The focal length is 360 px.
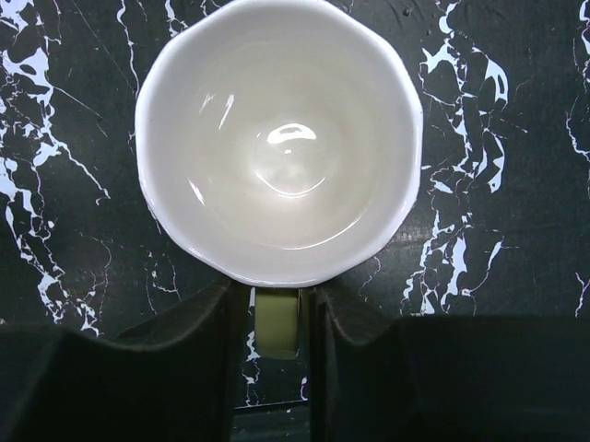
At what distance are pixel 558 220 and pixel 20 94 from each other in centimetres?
34.3

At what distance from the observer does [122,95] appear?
218 millimetres

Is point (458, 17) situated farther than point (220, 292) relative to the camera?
Yes

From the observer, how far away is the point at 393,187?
4.49 inches

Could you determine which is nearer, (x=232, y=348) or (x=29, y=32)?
(x=232, y=348)

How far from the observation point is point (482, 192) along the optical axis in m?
0.225

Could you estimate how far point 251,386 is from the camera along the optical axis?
0.815 ft

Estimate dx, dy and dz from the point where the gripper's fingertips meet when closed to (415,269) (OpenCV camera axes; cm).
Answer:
(8.5, 1.2, 8.4)

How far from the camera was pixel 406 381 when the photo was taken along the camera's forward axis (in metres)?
0.034

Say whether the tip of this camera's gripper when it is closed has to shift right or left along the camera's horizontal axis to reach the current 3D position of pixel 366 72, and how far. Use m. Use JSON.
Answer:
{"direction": "right", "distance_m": 0.030}

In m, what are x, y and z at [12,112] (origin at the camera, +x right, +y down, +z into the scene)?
(-0.174, -0.069, 0.220)

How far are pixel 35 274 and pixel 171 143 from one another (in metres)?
0.191

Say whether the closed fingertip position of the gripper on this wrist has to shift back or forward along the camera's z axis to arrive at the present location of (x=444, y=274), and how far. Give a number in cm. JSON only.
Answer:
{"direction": "forward", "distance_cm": 8.4}

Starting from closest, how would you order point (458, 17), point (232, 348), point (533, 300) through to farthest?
point (232, 348), point (458, 17), point (533, 300)

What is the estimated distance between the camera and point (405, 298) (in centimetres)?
23.6

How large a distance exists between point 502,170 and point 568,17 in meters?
0.093

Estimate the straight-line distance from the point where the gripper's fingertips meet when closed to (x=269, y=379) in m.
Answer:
0.133

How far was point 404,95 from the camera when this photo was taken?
10.8 centimetres

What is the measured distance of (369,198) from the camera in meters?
0.120

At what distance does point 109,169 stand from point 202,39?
0.151m

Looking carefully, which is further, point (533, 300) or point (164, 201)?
point (533, 300)

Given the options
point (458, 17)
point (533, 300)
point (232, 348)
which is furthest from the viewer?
point (533, 300)

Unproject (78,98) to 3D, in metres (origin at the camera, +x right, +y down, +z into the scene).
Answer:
(-0.132, -0.077, 0.219)

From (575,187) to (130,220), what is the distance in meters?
0.281

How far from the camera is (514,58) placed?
0.696 feet

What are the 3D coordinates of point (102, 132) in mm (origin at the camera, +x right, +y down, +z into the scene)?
(-119, -57, 222)

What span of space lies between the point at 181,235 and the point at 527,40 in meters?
0.228
